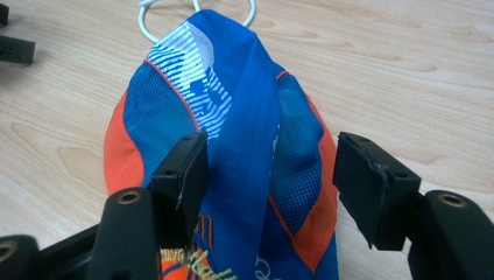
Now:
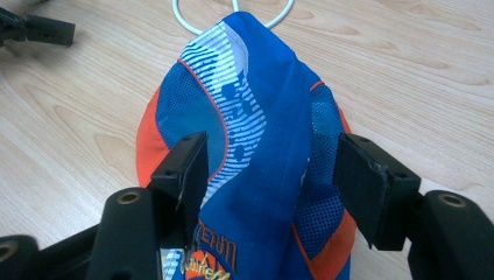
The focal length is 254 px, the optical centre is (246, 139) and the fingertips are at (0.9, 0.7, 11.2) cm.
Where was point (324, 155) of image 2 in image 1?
[295, 131]
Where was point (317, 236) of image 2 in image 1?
[297, 208]
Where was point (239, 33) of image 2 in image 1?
[203, 30]
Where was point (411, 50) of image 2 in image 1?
[366, 47]
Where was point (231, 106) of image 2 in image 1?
[200, 102]
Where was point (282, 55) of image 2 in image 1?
[247, 41]
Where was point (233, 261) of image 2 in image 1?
[210, 237]
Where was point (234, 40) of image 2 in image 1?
[199, 37]
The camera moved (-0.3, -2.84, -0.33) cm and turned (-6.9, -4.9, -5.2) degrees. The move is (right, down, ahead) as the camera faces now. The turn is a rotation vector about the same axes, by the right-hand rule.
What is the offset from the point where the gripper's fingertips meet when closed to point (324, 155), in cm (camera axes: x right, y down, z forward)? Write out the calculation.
Same point in image 1: (295, 131)
Lens distortion: small
With the camera's turn undone = (295, 131) rotated by (6.9, 4.9, 5.2) degrees = (321, 105)
Shift in y = 105 - 155 = -50 px
Pixels from centre = 105 - 139 = -34 px
Depth = (focal length × move down - pixels from centre × move ahead) / shift = (254 × (-2.84) - (-34) × (-0.33)) / (-50) = (-721.36 - 11.22) / (-50) = -732.58 / (-50) = 14.7 cm
Right of the camera = (x - centre x) × depth / focal length = (324 - 246) × 14.7 / 254 = 4.5 cm
Down from the camera = (y - centre y) × depth / focal length = (155 - 139) × 14.7 / 254 = 0.9 cm
From the fingertips = (right, down, depth) - fingertips = (4.5, 0.9, 14.7) - (0.9, 0.7, 11.2) = (3.6, 0.2, 3.5) cm
Between the fingers? no
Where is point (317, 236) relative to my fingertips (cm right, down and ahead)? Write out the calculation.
Same point in image 1: (297, 208)
Lens distortion: small
With the camera's turn undone = (297, 208) rotated by (6.9, 4.9, 5.2) degrees = (313, 182)
Shift in y = 182 - 236 = -54 px
Pixels from centre = 182 - 139 = 43 px
Depth = (focal length × move down - pixels from centre × move ahead) / shift = (254 × (-2.84) - 43 × (-0.33)) / (-54) = (-721.36 - (-14.19)) / (-54) = -707.17 / (-54) = 13.1 cm
Right of the camera = (x - centre x) × depth / focal length = (317 - 246) × 13.1 / 254 = 3.7 cm
Down from the camera = (y - centre y) × depth / focal length = (236 - 139) × 13.1 / 254 = 5.0 cm
From the fingertips = (right, down, depth) - fingertips = (3.7, 5.0, 13.1) - (0.9, 0.7, 11.2) = (2.8, 4.3, 1.9) cm
Between the fingers? no
